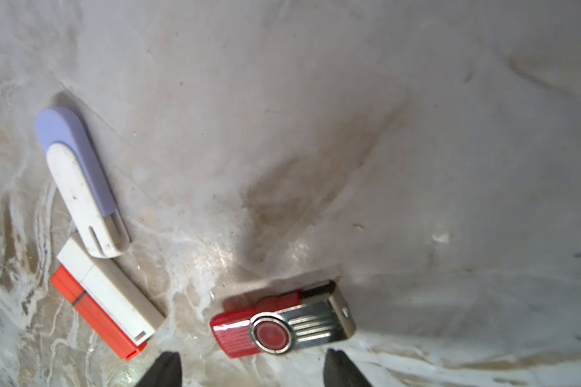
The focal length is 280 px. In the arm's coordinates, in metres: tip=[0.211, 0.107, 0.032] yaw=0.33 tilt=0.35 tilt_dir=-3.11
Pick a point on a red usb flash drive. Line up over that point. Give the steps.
Red usb flash drive: at (275, 325)
Where the gripper would land: (264, 342)
Gap right in the picture ≈ 0.003 m
Gap up in the picture ≈ 0.009 m
Picture right, in the arm's axes = (cos(yaw), sin(yaw)) = (cos(0.33), sin(0.33)) = (0.946, 0.324)
Picture up, in the arm's axes = (-sin(yaw), cos(yaw)) = (-0.324, 0.946)
Move = gap right × picture right + gap up × picture up = 0.003 × (0.946, 0.324) + 0.009 × (-0.324, 0.946) = (0.000, 0.009) m
Target = tip + move = (0.211, 0.107) + (0.000, 0.009) = (0.211, 0.116) m
Distance to move = √(0.000² + 0.009²) = 0.009 m
Lined up before the move (within 0.02 m)? 0.009 < 0.02, so yes
